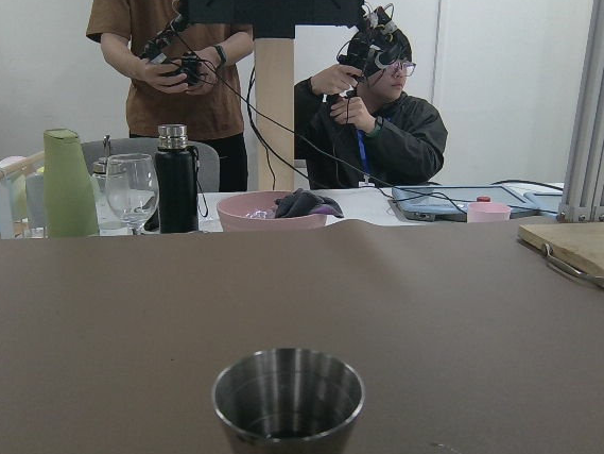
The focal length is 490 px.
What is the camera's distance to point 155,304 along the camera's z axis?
1.537ft

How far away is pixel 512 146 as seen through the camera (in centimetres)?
280.2

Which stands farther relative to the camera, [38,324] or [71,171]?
[71,171]

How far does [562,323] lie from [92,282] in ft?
1.498

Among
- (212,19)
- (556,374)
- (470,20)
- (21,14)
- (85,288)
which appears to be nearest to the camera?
(556,374)

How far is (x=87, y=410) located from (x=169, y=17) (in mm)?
1454

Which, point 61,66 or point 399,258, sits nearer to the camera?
point 399,258

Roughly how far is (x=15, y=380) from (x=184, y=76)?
4.071ft

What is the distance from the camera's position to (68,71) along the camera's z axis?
2288 mm

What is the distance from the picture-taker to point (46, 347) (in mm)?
395

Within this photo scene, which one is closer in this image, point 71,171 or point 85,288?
point 85,288

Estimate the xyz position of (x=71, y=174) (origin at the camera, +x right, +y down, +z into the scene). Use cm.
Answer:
(-32.1, -7.3, 68.7)

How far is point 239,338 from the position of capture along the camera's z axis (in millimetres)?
410

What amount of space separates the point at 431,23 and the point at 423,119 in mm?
1230

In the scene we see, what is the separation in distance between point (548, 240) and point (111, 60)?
4.483 ft

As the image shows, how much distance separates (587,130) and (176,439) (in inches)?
26.23

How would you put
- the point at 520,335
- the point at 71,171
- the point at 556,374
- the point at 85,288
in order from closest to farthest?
the point at 556,374, the point at 520,335, the point at 85,288, the point at 71,171

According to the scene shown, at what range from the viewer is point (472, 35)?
258.0cm

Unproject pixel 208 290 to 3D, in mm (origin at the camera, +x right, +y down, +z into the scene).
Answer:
(-95, 65, 500)

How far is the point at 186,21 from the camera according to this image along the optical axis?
119.5cm

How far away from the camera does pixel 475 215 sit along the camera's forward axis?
888 mm

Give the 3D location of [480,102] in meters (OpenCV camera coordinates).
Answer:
(0.973, -0.678, 2.698)

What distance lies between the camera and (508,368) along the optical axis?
1.219 ft
